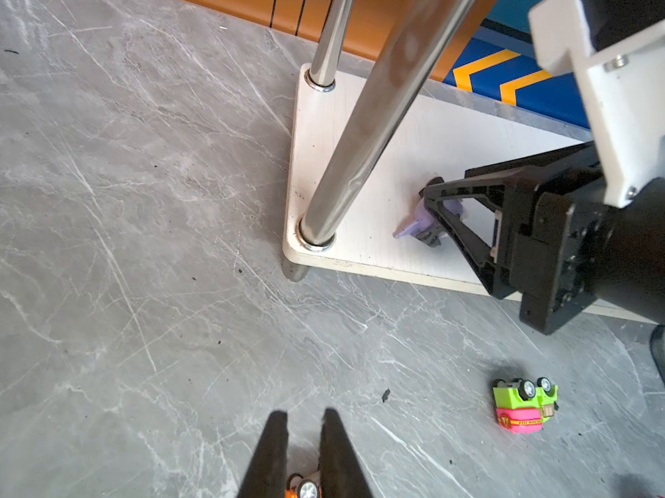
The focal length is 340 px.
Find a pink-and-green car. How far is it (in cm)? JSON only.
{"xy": [526, 399], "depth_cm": 27.7}
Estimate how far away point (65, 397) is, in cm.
22.5
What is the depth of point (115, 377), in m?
0.236
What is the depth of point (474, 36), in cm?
48.3
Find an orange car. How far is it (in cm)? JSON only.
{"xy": [304, 497], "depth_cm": 20.8}
